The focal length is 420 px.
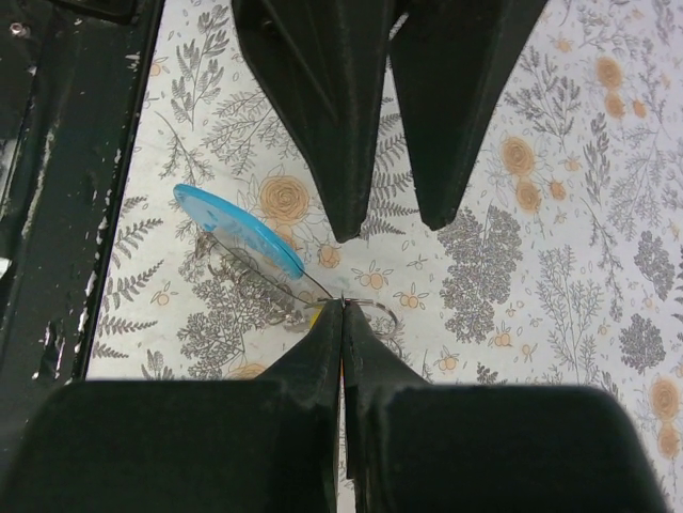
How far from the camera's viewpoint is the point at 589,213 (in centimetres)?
42.3

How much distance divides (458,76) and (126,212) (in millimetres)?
250

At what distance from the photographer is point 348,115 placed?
10.8 cm

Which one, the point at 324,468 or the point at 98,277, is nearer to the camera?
the point at 324,468

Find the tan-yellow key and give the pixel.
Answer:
(316, 315)

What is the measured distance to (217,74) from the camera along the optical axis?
1.068ft

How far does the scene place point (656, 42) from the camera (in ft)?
1.646

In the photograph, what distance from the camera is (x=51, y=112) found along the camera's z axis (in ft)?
0.931

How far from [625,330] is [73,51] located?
1.760 feet

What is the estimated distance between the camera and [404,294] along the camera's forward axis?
1.133ft

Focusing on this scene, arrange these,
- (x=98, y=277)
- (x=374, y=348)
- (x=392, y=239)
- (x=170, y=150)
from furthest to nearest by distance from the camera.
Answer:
(x=392, y=239), (x=170, y=150), (x=98, y=277), (x=374, y=348)

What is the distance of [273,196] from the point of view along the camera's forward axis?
0.324 metres

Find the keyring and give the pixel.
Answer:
[240,230]

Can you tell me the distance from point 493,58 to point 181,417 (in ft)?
0.397

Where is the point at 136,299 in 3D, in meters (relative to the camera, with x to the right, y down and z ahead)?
(-0.143, 0.026, 0.283)

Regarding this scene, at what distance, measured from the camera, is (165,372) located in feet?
0.925

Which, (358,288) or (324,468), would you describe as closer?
(324,468)

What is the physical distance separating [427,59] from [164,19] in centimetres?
27.5

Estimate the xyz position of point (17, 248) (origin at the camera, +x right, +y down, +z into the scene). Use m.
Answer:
(-0.211, -0.008, 0.265)
